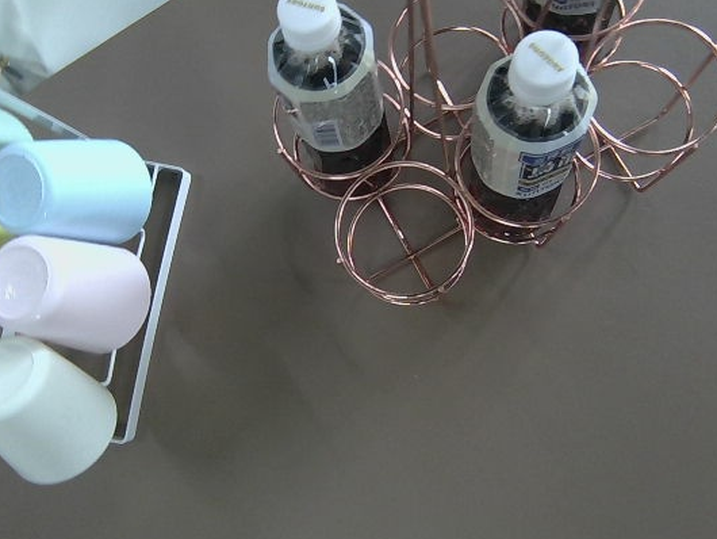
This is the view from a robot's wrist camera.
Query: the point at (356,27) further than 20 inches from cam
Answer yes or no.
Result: No.
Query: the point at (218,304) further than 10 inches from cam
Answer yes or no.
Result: Yes.
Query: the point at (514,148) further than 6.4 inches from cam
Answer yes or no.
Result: Yes.
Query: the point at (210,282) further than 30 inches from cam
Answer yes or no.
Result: No.
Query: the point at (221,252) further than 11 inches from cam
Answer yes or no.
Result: Yes.
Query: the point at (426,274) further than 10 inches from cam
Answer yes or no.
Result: Yes.
